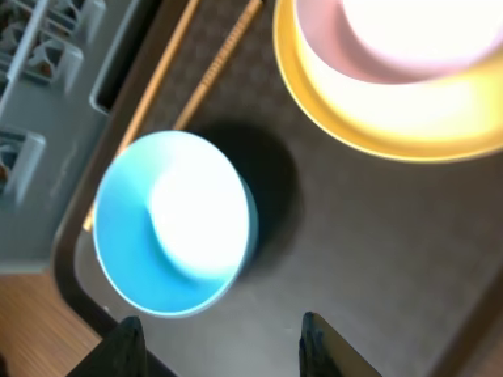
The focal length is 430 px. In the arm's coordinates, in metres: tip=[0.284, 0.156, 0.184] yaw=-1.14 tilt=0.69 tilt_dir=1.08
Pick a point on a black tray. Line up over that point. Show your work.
Black tray: at (405, 244)
Going straight down, the gripper lands at: (352, 281)
Error right in the picture ≈ 0.032 m
Error up in the picture ≈ 0.024 m
Picture right, in the arm's axes = (cos(yaw), sin(yaw)) = (cos(-1.14), sin(-1.14)) = (0.418, -0.909)
Picture up, in the arm's axes = (-sin(yaw), cos(yaw)) = (0.909, 0.418)
Move = error right × picture right + error up × picture up = 0.032 × (0.418, -0.909) + 0.024 × (0.909, 0.418) = (0.035, -0.019) m
Goal = tip + move = (0.284, 0.156) + (0.035, -0.019) = (0.319, 0.137) m
Distance to move = √(0.035² + (-0.019)²) = 0.040 m
Lined up before moving (within 0.02 m)? 0.040 ≥ 0.02, so no
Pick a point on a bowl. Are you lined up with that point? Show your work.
Bowl: at (174, 231)
Going straight down, the gripper lands at: (352, 281)
Error right in the picture ≈ -0.128 m
Error up in the picture ≈ 0.032 m
Picture right, in the arm's axes = (cos(yaw), sin(yaw)) = (cos(-1.14), sin(-1.14)) = (0.418, -0.909)
Picture up, in the arm's axes = (-sin(yaw), cos(yaw)) = (0.909, 0.418)
Move = error right × picture right + error up × picture up = -0.128 × (0.418, -0.909) + 0.032 × (0.909, 0.418) = (-0.024, 0.130) m
Goal = tip + move = (0.284, 0.156) + (-0.024, 0.130) = (0.260, 0.286) m
Distance to move = √((-0.024)² + 0.130²) = 0.132 m
Lined up (within 0.02 m)? 0.132 ≥ 0.02, so no
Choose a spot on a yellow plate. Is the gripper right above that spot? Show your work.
Yellow plate: at (451, 118)
Going straight down, the gripper lands at: (352, 281)
Error right in the picture ≈ 0.059 m
Error up in the picture ≈ 0.095 m
Picture right, in the arm's axes = (cos(yaw), sin(yaw)) = (cos(-1.14), sin(-1.14)) = (0.418, -0.909)
Picture up, in the arm's axes = (-sin(yaw), cos(yaw)) = (0.909, 0.418)
Move = error right × picture right + error up × picture up = 0.059 × (0.418, -0.909) + 0.095 × (0.909, 0.418) = (0.111, -0.014) m
Goal = tip + move = (0.284, 0.156) + (0.111, -0.014) = (0.395, 0.142) m
Distance to move = √(0.111² + (-0.014)²) = 0.112 m
Lined up (within 0.02 m)? 0.112 ≥ 0.02, so no
